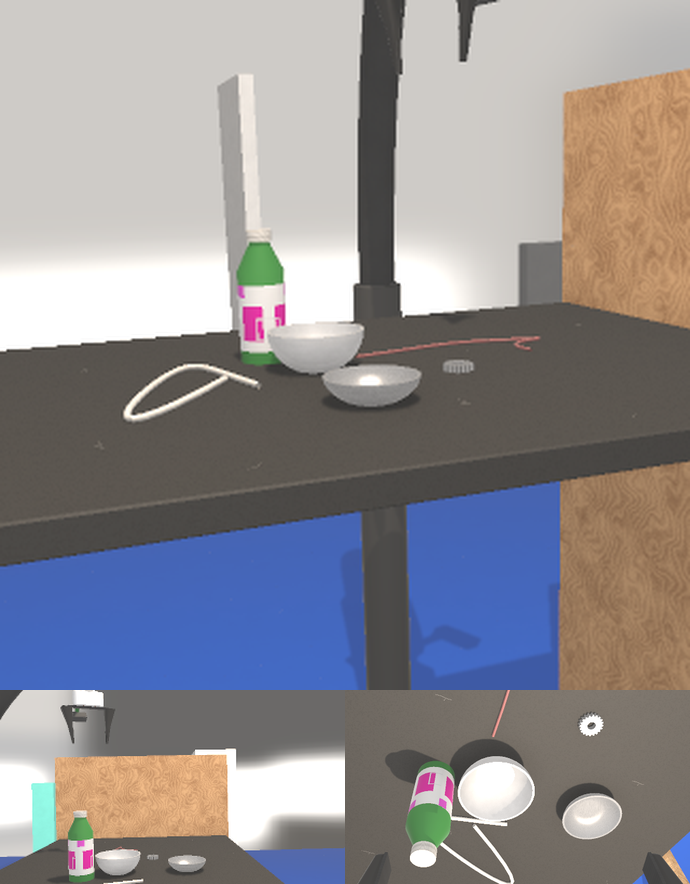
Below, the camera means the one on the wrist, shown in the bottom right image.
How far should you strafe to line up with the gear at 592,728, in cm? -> Right 13.3 centimetres
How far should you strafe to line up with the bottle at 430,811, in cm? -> Left 8.6 centimetres
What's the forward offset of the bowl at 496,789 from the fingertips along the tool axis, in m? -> 0.345 metres
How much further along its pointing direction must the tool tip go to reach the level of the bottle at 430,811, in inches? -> 9.4 inches
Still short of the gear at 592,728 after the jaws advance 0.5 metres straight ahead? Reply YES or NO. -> NO
